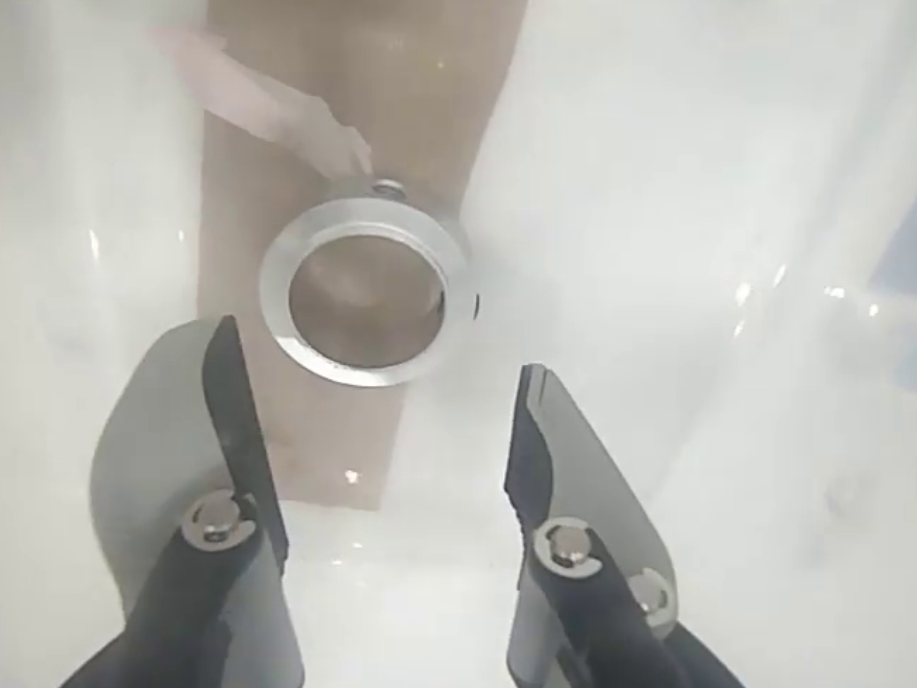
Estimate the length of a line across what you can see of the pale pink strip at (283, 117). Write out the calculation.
Actual size ≈ 5.0 cm
Opposite edges: (162, 45), (373, 170)
Apparent size = √((373 − 162)² + (170 − 45)²) = 245 px
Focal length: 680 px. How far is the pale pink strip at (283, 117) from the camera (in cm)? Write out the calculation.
Distance = focal length × actual size / apparent size = 680 × 5.0 / 245 = 13.9 cm
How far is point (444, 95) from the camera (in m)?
0.141
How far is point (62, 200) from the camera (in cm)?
15.7
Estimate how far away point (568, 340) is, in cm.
17.9
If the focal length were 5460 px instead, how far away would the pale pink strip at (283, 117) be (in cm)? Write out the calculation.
Distance = focal length × actual size / apparent size = 5460 × 5.0 / 245 = 111.4 cm
